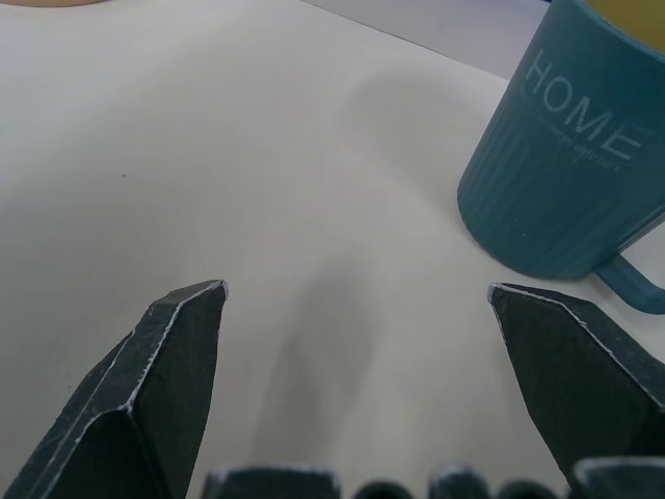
<question>Is the point at 604,83 more distant from the camera than 0.2m? Reply YES or NO.</question>
<answer>NO</answer>
<question>Does the point at 382,154 or the point at 391,450 sit farther from the camera? Use a full sentence.</question>
<answer>Of the point at 382,154 and the point at 391,450, the camera is farther from the point at 382,154.</answer>
<question>Could you figure out which of the point at 540,378 and the mug at 561,157 is farther away? Use a full sentence.</question>
<answer>Checking the point at 540,378 against the mug at 561,157, the farther from the camera turns out to be the mug at 561,157.</answer>
